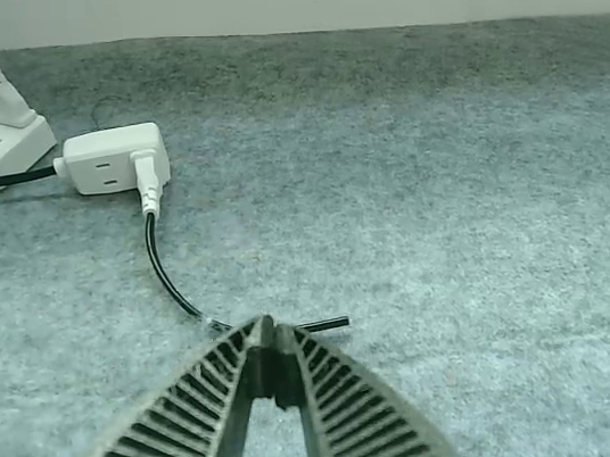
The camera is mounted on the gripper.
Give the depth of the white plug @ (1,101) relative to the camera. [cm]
28.8 cm.
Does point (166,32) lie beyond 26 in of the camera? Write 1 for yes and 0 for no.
0
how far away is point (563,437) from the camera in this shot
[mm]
187 mm.
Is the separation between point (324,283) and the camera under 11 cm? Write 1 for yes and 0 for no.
0
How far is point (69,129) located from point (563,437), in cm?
31.5 cm.
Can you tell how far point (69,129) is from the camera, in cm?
33.0 cm.
